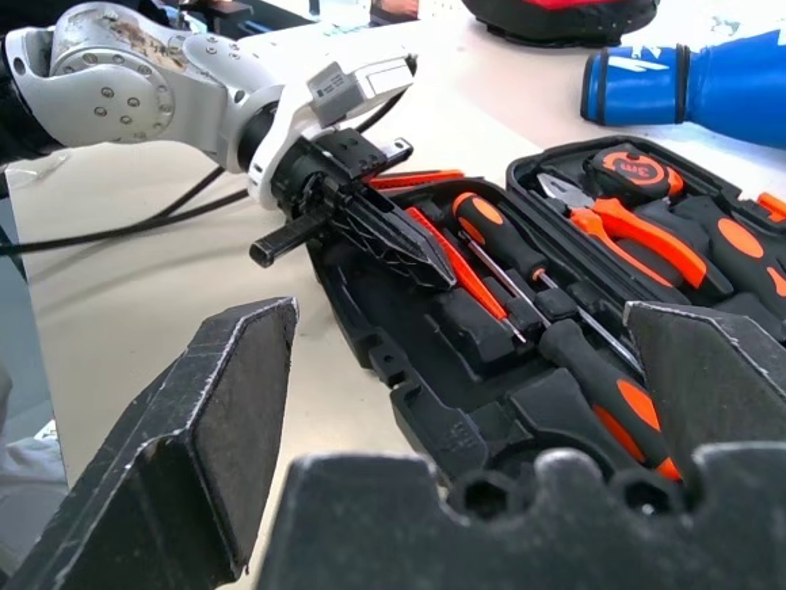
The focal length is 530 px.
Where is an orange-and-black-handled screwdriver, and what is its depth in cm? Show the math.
Pixel: (621, 403)
Opposite edges: (597, 417), (637, 382)
Span in the image = √((637 - 597)² + (417 - 382)²) = 53 px
Real span ≈ 2.5 cm
Distance from the camera = focal length × real span / span in the image = 530 × 2.5 / 53 = 25.0 cm
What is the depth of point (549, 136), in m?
0.44
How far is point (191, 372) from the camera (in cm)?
6.7
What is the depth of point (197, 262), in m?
0.32
